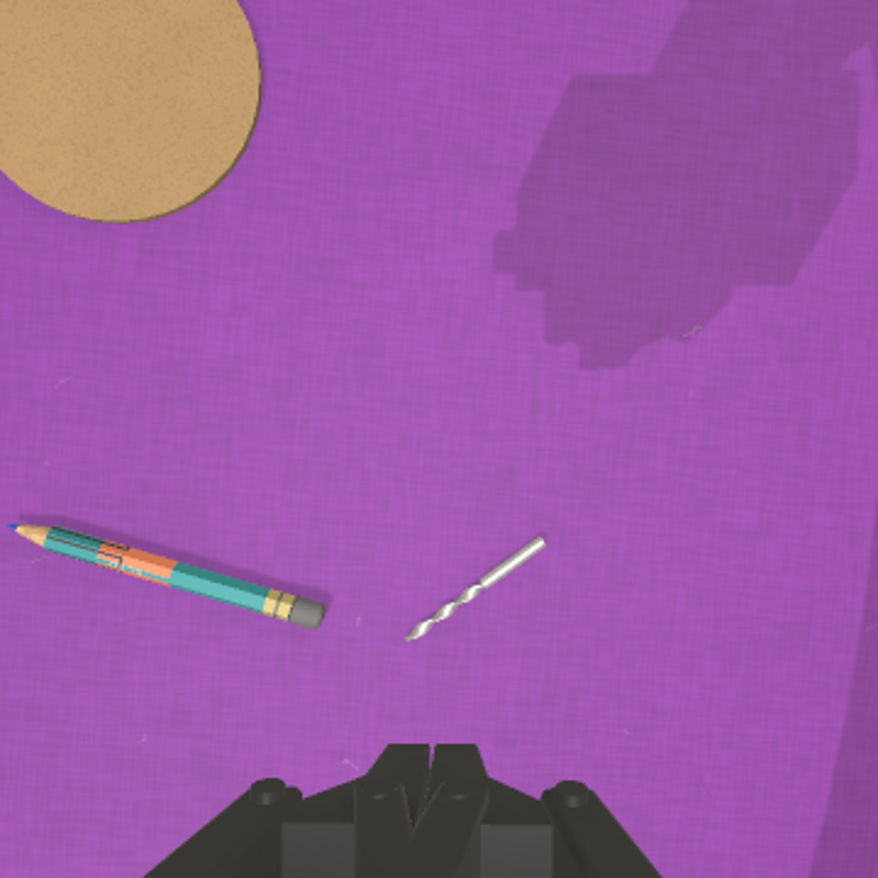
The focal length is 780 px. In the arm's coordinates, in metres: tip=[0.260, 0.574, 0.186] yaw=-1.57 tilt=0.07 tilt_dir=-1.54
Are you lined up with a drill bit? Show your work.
Drill bit: pixel (484, 584)
Spot straight below the gripper: (438, 590)
Error right in the image ≈ 0.016 m
Error up in the image ≈ 0.003 m
Image right, in the arm's axes = (cos(yaw), sin(yaw)) = (cos(-1.57), sin(-1.57)) = (0.001, -1.000)
Image up, in the arm's axes = (-sin(yaw), cos(yaw)) = (1.000, 0.001)
Move = error right · image right + error up · image up = 0.016 · (0.001, -1.000) + 0.003 · (1.000, 0.001) = (0.003, -0.016) m
Goal = tip + move = (0.260, 0.574) + (0.003, -0.016) = (0.263, 0.558) m
Length of the move = √(0.003² + (-0.016)²) = 0.016 m
Lined up (within 0.02 m)? 0.016 < 0.02, so yes
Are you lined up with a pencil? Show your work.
Pencil: pixel (174, 574)
Spot straight below the gripper: (438, 590)
Error right in the image ≈ -0.091 m
Error up in the image ≈ 0.008 m
Image right, in the arm's axes = (cos(yaw), sin(yaw)) = (cos(-1.57), sin(-1.57)) = (0.001, -1.000)
Image up, in the arm's axes = (-sin(yaw), cos(yaw)) = (1.000, 0.001)
Move = error right · image right + error up · image up = -0.091 · (0.001, -1.000) + 0.008 · (1.000, 0.001) = (0.008, 0.091) m
Goal = tip + move = (0.260, 0.574) + (0.008, 0.091) = (0.268, 0.665) m
Length of the move = √(0.008² + 0.091²) = 0.091 m
Lined up (within 0.02 m)? 0.091 ≥ 0.02, so no
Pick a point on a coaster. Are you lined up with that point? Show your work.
Coaster: pixel (113, 101)
Spot straight below the gripper: (438, 590)
Error right in the image ≈ -0.112 m
Error up in the image ≈ 0.171 m
Image right, in the arm's axes = (cos(yaw), sin(yaw)) = (cos(-1.57), sin(-1.57)) = (0.001, -1.000)
Image up, in the arm's axes = (-sin(yaw), cos(yaw)) = (1.000, 0.001)
Move = error right · image right + error up · image up = -0.112 · (0.001, -1.000) + 0.171 · (1.000, 0.001) = (0.171, 0.112) m
Goal = tip + move = (0.260, 0.574) + (0.171, 0.112) = (0.431, 0.686) m
Length of the move = √(0.171² + 0.112²) = 0.204 m
Lined up (within 0.02 m)? 0.204 ≥ 0.02, so no
